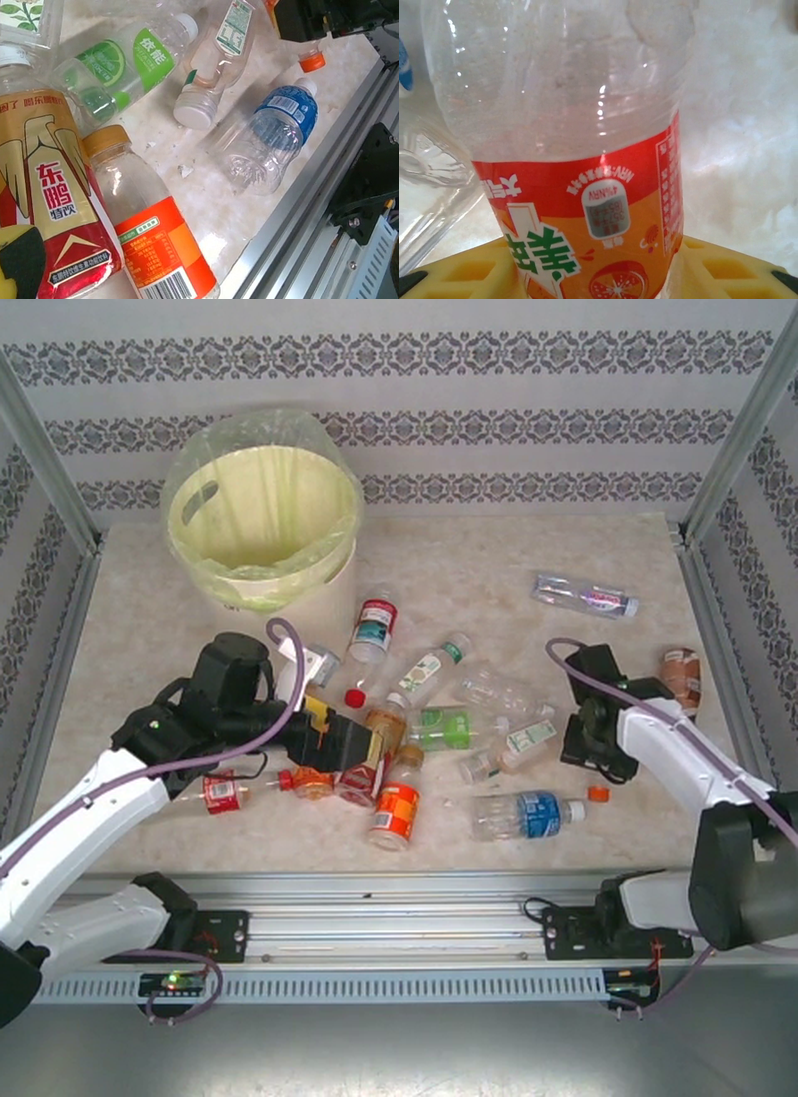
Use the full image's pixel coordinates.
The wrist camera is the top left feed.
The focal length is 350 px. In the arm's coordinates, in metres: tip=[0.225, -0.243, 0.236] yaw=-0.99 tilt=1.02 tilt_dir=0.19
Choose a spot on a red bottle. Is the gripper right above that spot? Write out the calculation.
Red bottle: pixel (42, 203)
Spot straight below the gripper: (80, 268)
Error right in the image ≈ -0.029 m
Error up in the image ≈ 0.036 m
Image right, in the arm's axes = (cos(yaw), sin(yaw)) = (cos(-0.99), sin(-0.99)) = (0.549, -0.836)
Image up, in the arm's axes = (-sin(yaw), cos(yaw)) = (0.836, 0.549)
Move = error right × image right + error up × image up = -0.029 × (0.549, -0.836) + 0.036 × (0.836, 0.549) = (0.014, 0.044) m
New position = tip + move = (0.225, -0.243) + (0.014, 0.044) = (0.239, -0.199) m
Length of the move = √(0.014² + 0.044²) = 0.046 m
Lined up (within 0.02 m)? 0.046 ≥ 0.02, so no
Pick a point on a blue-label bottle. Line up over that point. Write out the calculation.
Blue-label bottle: pixel (269, 136)
Spot straight below the gripper: (80, 268)
Error right in the image ≈ 0.187 m
Error up in the image ≈ 0.141 m
Image right, in the arm's axes = (cos(yaw), sin(yaw)) = (cos(-0.99), sin(-0.99)) = (0.549, -0.836)
Image up, in the arm's axes = (-sin(yaw), cos(yaw)) = (0.836, 0.549)
Move = error right × image right + error up × image up = 0.187 × (0.549, -0.836) + 0.141 × (0.836, 0.549) = (0.221, -0.079) m
New position = tip + move = (0.225, -0.243) + (0.221, -0.079) = (0.446, -0.322) m
Length of the move = √(0.221² + (-0.079)²) = 0.235 m
Lined up to begin with (within 0.02 m)? 0.235 ≥ 0.02, so no
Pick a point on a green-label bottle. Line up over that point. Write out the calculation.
Green-label bottle: pixel (118, 65)
Spot straight below the gripper: (80, 268)
Error right in the image ≈ 0.006 m
Error up in the image ≈ 0.153 m
Image right, in the arm's axes = (cos(yaw), sin(yaw)) = (cos(-0.99), sin(-0.99)) = (0.549, -0.836)
Image up, in the arm's axes = (-sin(yaw), cos(yaw)) = (0.836, 0.549)
Move = error right × image right + error up × image up = 0.006 × (0.549, -0.836) + 0.153 × (0.836, 0.549) = (0.131, 0.079) m
New position = tip + move = (0.225, -0.243) + (0.131, 0.079) = (0.356, -0.164) m
Length of the move = √(0.131² + 0.079²) = 0.153 m
Lined up to begin with (within 0.02 m)? 0.153 ≥ 0.02, so no
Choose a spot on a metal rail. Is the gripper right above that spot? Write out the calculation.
Metal rail: pixel (310, 257)
Spot straight below the gripper: (80, 268)
Error right in the image ≈ 0.265 m
Error up in the image ≈ 0.021 m
Image right, in the arm's axes = (cos(yaw), sin(yaw)) = (cos(-0.99), sin(-0.99)) = (0.549, -0.836)
Image up, in the arm's axes = (-sin(yaw), cos(yaw)) = (0.836, 0.549)
Move = error right × image right + error up × image up = 0.265 × (0.549, -0.836) + 0.021 × (0.836, 0.549) = (0.163, -0.210) m
New position = tip + move = (0.225, -0.243) + (0.163, -0.210) = (0.388, -0.453) m
Length of the move = √(0.163² + (-0.210)²) = 0.266 m
Lined up (within 0.02 m)? 0.266 ≥ 0.02, so no
